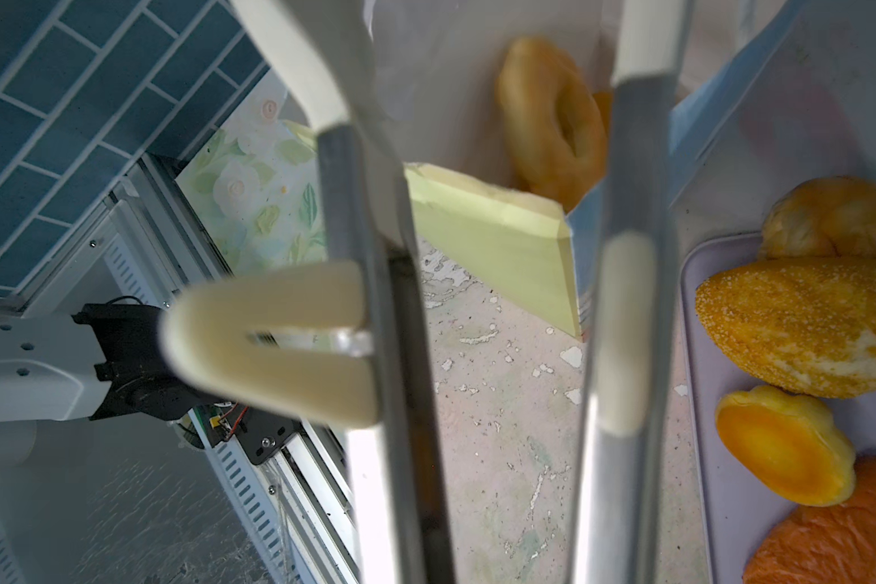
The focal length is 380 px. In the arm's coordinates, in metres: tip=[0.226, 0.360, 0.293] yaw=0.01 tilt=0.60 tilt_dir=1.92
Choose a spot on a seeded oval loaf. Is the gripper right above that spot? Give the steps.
Seeded oval loaf: pixel (835, 327)
Spot straight below the gripper: (555, 436)
Offset right in the picture ~ 0.186 m
Offset up in the picture ~ 0.080 m
Picture right, in the arm's axes = (cos(yaw), sin(yaw)) = (cos(0.01), sin(0.01)) = (1.000, 0.010)
Picture up, in the arm's axes = (-sin(yaw), cos(yaw)) = (-0.010, 1.000)
Move = offset right * picture right + offset up * picture up = 0.186 * (1.000, 0.010) + 0.080 * (-0.010, 1.000) = (0.185, 0.082) m
Target = tip + move = (0.226, 0.360) + (0.185, 0.082) = (0.411, 0.442) m
Length of the move = sqrt(0.185**2 + 0.082**2) = 0.202 m
Lined up (within 0.02 m)? 0.202 >= 0.02, so no
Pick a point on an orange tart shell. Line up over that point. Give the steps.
Orange tart shell: pixel (783, 444)
Spot straight below the gripper: (555, 436)
Offset right in the picture ~ 0.168 m
Offset up in the picture ~ 0.004 m
Picture right, in the arm's axes = (cos(yaw), sin(yaw)) = (cos(0.01), sin(0.01)) = (1.000, 0.010)
Picture up, in the arm's axes = (-sin(yaw), cos(yaw)) = (-0.010, 1.000)
Move = offset right * picture right + offset up * picture up = 0.168 * (1.000, 0.010) + 0.004 * (-0.010, 1.000) = (0.168, 0.006) m
Target = tip + move = (0.226, 0.360) + (0.168, 0.006) = (0.394, 0.366) m
Length of the move = sqrt(0.168**2 + 0.006**2) = 0.168 m
Lined up before moving (within 0.02 m)? 0.168 >= 0.02, so no
